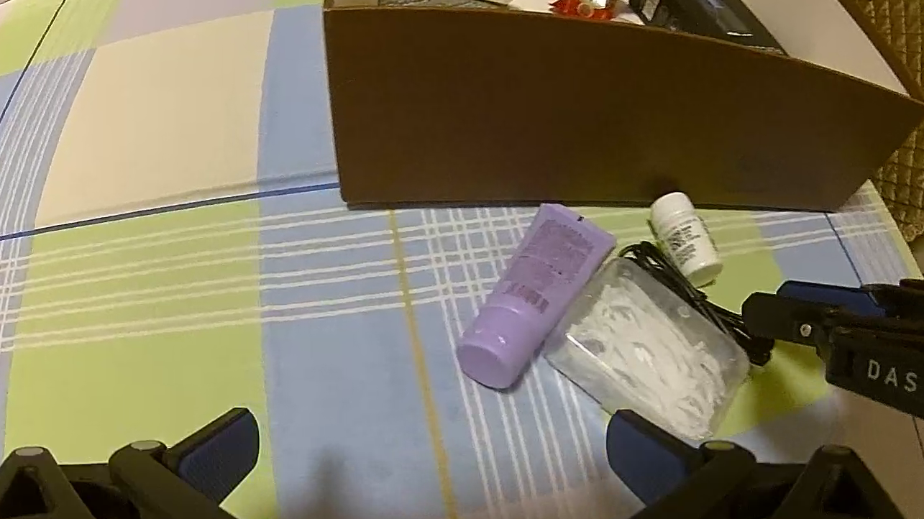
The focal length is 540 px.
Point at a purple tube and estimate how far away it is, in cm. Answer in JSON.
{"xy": [561, 251], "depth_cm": 25.2}
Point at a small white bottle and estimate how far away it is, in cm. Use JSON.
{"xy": [682, 234], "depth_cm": 25.4}
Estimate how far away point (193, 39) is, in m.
0.330
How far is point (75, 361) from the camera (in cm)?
22.1
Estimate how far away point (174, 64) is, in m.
0.318
